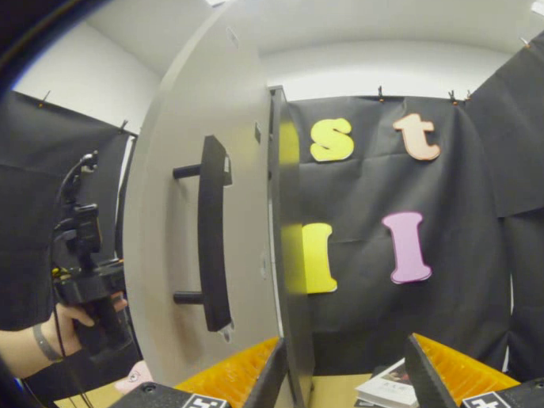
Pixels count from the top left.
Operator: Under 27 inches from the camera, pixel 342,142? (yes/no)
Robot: No.
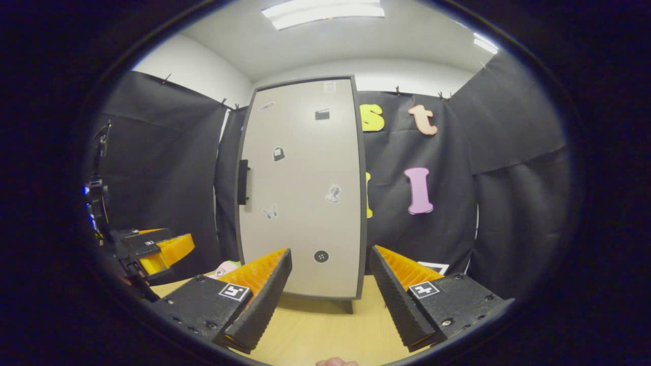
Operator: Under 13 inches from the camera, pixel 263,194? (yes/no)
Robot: No.
